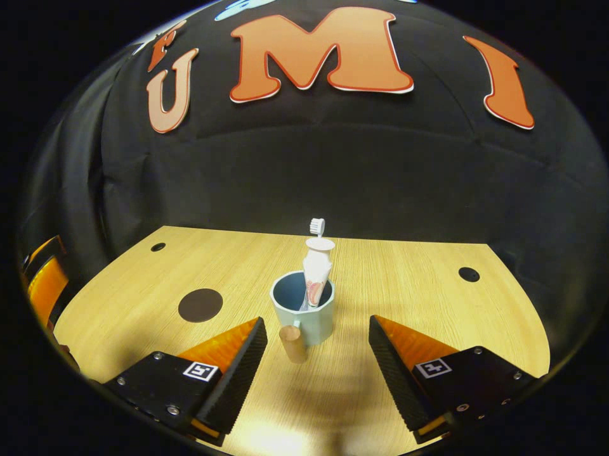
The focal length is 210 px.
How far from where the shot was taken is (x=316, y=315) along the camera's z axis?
19.0 centimetres

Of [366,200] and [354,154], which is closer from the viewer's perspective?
[354,154]

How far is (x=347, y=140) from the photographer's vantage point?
35.9 centimetres

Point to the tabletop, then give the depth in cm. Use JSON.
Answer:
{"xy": [413, 285], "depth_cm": 31.9}

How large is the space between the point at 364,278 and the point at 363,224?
16.0cm

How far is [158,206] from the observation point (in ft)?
2.141

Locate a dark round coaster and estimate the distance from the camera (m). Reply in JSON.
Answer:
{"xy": [200, 304], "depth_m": 0.309}

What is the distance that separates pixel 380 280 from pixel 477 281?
21.9 centimetres

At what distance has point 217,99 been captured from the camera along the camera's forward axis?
0.358 metres

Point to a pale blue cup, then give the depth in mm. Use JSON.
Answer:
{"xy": [307, 316], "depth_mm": 188}

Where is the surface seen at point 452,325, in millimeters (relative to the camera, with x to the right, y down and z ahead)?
(227, 170, 216)

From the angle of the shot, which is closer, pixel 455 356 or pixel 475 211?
pixel 455 356

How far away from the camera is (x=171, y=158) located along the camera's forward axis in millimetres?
498

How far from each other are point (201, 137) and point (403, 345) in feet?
1.935

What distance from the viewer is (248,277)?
1.255ft

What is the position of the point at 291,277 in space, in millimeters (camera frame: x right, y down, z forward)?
(-16, 69, 245)

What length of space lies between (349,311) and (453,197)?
1.140 feet

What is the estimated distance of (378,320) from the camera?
125 millimetres

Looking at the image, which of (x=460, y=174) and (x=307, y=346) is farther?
(x=460, y=174)

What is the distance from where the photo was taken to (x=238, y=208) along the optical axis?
1.761 feet

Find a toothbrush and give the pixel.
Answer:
[317,225]
